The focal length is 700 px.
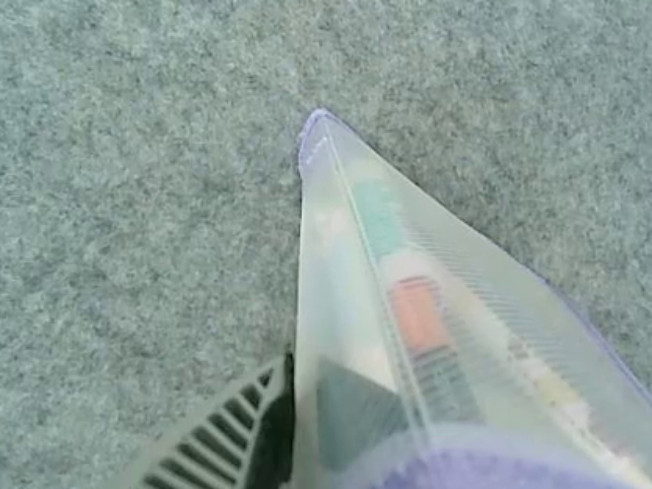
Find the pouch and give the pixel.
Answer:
[404,310]

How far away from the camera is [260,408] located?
11.5 cm

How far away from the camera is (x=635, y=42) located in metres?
0.328

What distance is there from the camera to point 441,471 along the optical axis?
88mm

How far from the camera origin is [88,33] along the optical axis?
249mm

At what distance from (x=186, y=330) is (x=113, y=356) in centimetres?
2.6

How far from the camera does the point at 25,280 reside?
24.0 centimetres

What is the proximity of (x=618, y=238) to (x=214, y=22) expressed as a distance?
20.1 centimetres

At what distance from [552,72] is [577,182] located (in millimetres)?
50

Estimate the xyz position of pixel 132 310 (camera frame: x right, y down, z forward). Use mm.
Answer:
(-68, 23, 250)

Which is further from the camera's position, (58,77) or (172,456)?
(58,77)

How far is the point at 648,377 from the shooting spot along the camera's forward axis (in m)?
0.325

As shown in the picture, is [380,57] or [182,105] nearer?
[182,105]

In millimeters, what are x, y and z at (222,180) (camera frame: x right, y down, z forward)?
(-38, -23, 262)

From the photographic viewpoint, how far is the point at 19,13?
0.242m

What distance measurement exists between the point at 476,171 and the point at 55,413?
187 millimetres

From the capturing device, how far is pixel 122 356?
24.9cm

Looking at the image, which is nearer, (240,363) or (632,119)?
(240,363)
